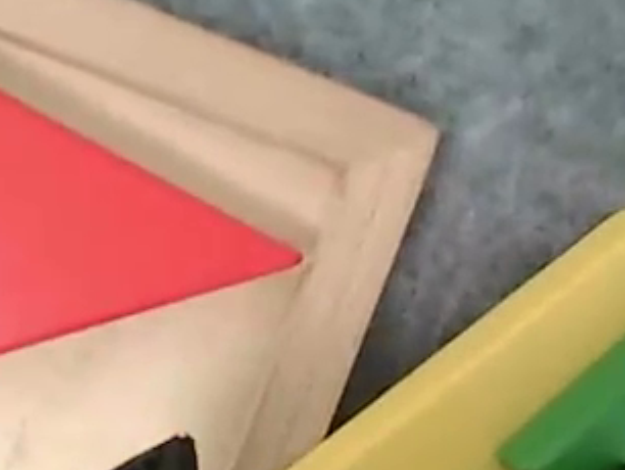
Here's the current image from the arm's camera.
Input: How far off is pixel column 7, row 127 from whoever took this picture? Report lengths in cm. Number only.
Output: 12.0
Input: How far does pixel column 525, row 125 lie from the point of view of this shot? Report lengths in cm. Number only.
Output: 13.5
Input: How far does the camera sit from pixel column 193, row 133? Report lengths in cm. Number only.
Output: 12.8
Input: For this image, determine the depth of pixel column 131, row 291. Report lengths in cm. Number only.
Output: 12.1
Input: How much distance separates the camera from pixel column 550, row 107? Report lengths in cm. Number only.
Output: 13.5
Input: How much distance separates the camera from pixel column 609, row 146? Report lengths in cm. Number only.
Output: 13.6
